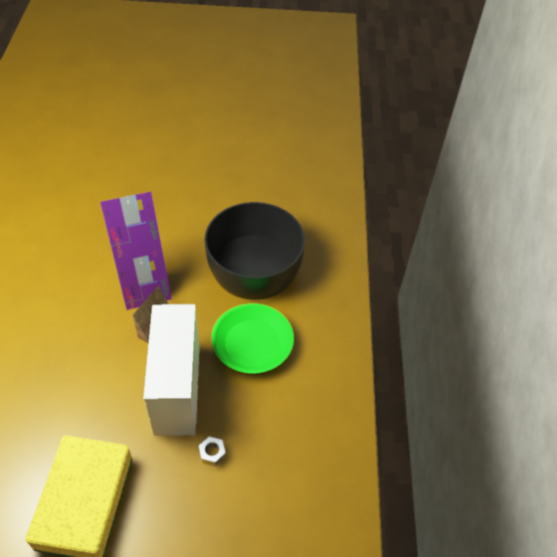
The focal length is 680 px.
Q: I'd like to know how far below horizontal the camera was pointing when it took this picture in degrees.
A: 52
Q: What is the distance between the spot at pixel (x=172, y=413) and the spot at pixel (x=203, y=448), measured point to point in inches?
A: 2.2
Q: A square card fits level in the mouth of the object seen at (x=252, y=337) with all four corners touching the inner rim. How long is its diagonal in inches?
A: 3.6
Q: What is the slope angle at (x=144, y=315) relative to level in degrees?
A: 69
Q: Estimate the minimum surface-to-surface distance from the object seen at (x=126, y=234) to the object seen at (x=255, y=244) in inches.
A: 2.1
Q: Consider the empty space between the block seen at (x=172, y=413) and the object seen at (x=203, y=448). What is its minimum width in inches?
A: 0.7
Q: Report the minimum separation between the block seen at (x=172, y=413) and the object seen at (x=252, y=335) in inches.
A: 0.6
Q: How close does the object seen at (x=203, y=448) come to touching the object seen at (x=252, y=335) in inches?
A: 3.4
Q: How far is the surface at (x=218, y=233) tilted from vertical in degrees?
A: 7
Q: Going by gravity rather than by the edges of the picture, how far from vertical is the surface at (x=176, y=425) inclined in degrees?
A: 0
